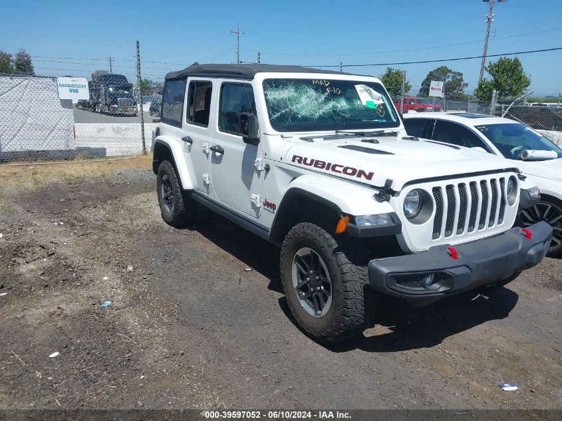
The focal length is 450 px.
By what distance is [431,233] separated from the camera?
10.2ft

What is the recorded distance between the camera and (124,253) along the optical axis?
5211mm

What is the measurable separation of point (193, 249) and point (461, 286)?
3.35m

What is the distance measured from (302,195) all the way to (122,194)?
16.9 feet

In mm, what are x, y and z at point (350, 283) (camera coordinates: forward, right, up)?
(3047, 474, -496)

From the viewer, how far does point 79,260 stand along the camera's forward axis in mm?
4938

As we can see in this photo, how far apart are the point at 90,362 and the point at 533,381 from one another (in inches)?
123

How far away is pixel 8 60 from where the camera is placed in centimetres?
1688

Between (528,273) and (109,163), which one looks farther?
(109,163)

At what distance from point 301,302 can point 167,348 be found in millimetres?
1082

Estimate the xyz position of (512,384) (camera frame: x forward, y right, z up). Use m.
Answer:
(3.10, 1.60, -1.20)

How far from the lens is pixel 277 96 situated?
13.8 ft

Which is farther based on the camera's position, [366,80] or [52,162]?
[52,162]

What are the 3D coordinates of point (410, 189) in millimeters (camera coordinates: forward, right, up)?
(3025, 873, 143)

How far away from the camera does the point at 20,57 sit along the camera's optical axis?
12.8 meters

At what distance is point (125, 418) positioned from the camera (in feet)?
8.69

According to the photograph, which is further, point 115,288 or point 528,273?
point 528,273

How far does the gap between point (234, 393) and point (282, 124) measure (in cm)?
232

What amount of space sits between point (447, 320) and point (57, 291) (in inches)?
140

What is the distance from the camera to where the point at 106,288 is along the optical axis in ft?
14.1

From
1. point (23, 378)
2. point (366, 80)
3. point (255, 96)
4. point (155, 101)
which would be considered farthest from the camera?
point (155, 101)

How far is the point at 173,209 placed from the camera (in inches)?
234

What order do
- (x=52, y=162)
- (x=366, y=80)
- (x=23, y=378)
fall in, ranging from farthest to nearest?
(x=52, y=162) → (x=366, y=80) → (x=23, y=378)
